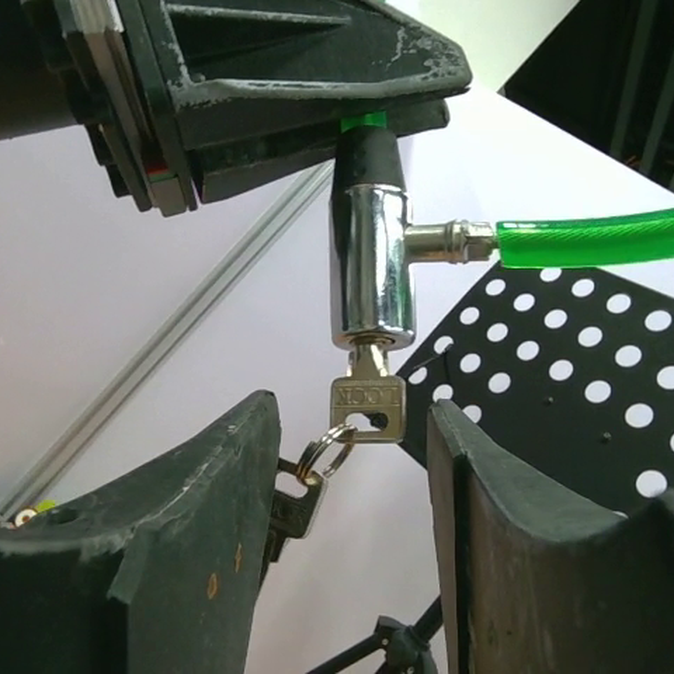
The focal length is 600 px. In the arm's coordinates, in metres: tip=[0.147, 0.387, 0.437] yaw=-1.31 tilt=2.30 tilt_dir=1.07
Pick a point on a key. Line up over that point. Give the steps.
Key: at (365, 392)
Spot straight below the gripper: (350, 406)
Gap right in the picture: about 0.001 m
Gap up in the picture: about -0.007 m, after correcting for the viewing angle (in raw pixels, the point is above the landing spot)
Picture right, in the arm's axes = (cos(yaw), sin(yaw)) = (cos(-1.31), sin(-1.31)) = (0.258, -0.966)
Picture up, in the arm's axes = (-sin(yaw), cos(yaw)) = (0.966, 0.258)
Move = gap right * picture right + gap up * picture up = 0.001 * (0.258, -0.966) + (-0.007) * (0.966, 0.258) = (-0.007, -0.003) m
Goal = tip + move = (0.147, 0.387) + (-0.007, -0.003) = (0.140, 0.384) m
Length of the move = sqrt((-0.007)^2 + (-0.003)^2) = 0.008 m
Lined up before moving (within 0.02 m)? 0.008 < 0.02, so yes
